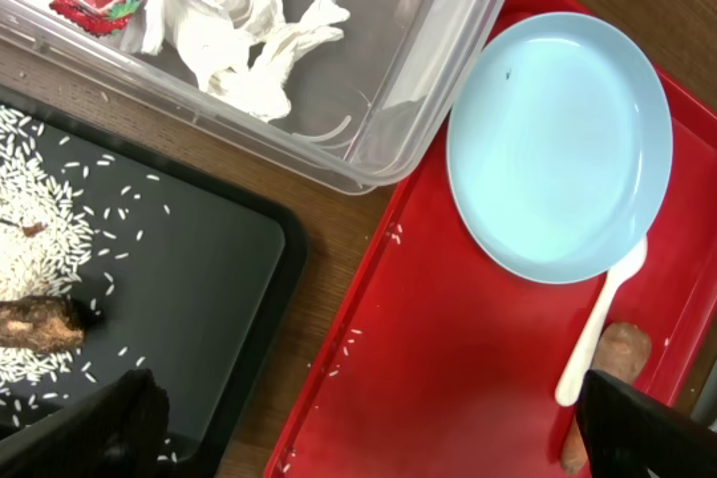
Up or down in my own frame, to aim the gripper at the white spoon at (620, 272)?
down

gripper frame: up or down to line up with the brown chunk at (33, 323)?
down

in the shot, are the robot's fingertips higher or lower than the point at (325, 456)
higher

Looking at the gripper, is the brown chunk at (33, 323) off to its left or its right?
left

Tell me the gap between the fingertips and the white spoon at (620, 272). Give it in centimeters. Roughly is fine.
about 31 cm

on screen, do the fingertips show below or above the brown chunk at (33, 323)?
below

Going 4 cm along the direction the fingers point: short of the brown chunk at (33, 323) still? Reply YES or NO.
YES

